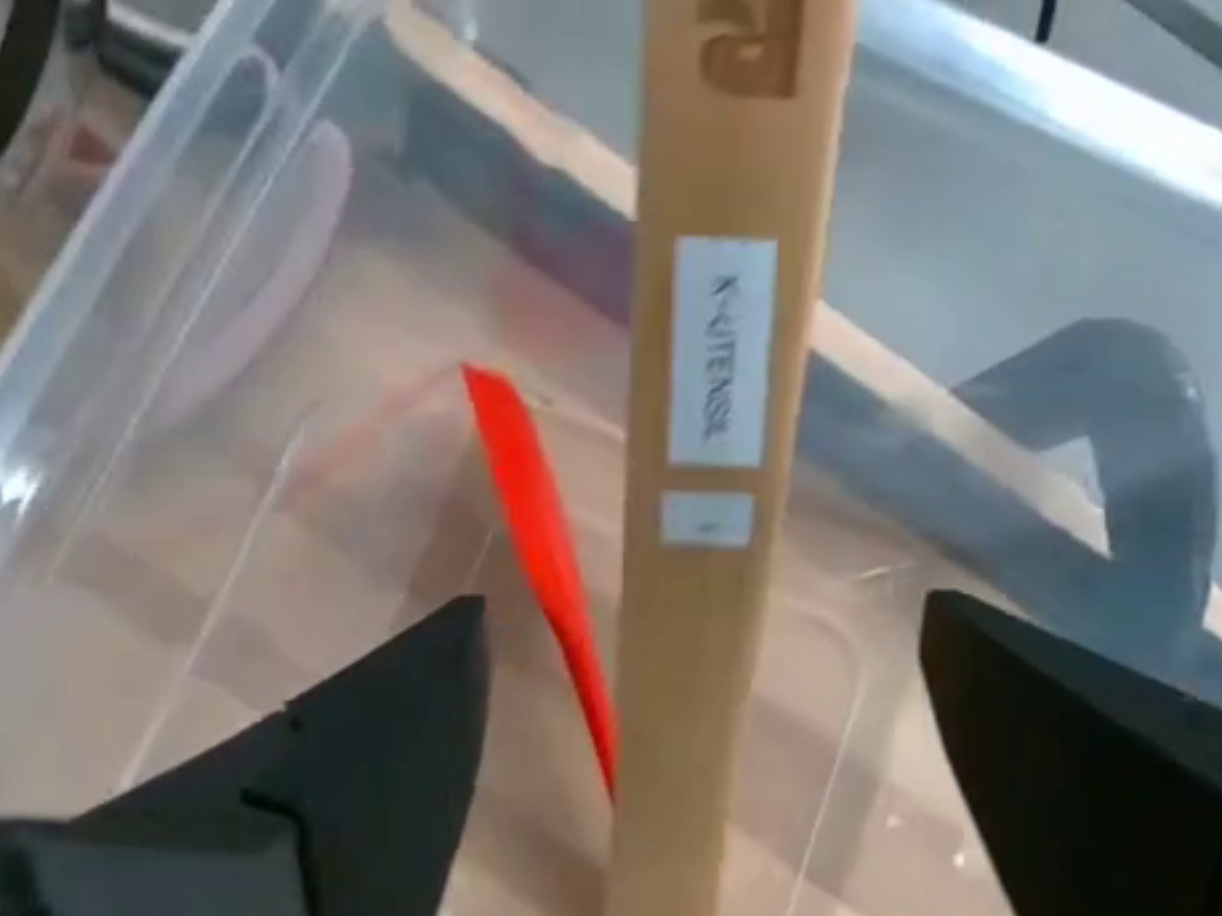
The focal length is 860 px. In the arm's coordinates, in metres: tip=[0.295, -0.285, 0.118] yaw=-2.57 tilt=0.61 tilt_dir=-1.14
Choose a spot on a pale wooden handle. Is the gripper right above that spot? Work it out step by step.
Pale wooden handle: at (709, 398)
Where the gripper would land: (720, 624)
Offset right in the picture ≈ -0.004 m
Offset up in the picture ≈ 0.025 m
Picture right, in the arm's axes = (cos(yaw), sin(yaw)) = (cos(-2.57), sin(-2.57)) = (-0.841, -0.541)
Picture up, in the arm's axes = (-sin(yaw), cos(yaw)) = (0.541, -0.841)
Move = offset right × picture right + offset up × picture up = -0.004 × (-0.841, -0.541) + 0.025 × (0.541, -0.841) = (0.017, -0.019) m
Goal = tip + move = (0.295, -0.285) + (0.017, -0.019) = (0.312, -0.304) m
Length of the move = √(0.017² + (-0.019)²) = 0.025 m
Lined up (within 0.02 m)? 0.025 ≥ 0.02, so no
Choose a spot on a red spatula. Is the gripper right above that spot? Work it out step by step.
Red spatula: at (547, 568)
Where the gripper would land: (720, 624)
Offset right in the picture ≈ -0.023 m
Offset up in the picture ≈ 0.021 m
Picture right, in the arm's axes = (cos(yaw), sin(yaw)) = (cos(-2.57), sin(-2.57)) = (-0.841, -0.541)
Picture up, in the arm's axes = (-sin(yaw), cos(yaw)) = (0.541, -0.841)
Move = offset right × picture right + offset up × picture up = -0.023 × (-0.841, -0.541) + 0.021 × (0.541, -0.841) = (0.031, -0.005) m
Goal = tip + move = (0.295, -0.285) + (0.031, -0.005) = (0.326, -0.290) m
Length of the move = √(0.031² + (-0.005)²) = 0.031 m
Lined up (within 0.02 m)? 0.031 ≥ 0.02, so no
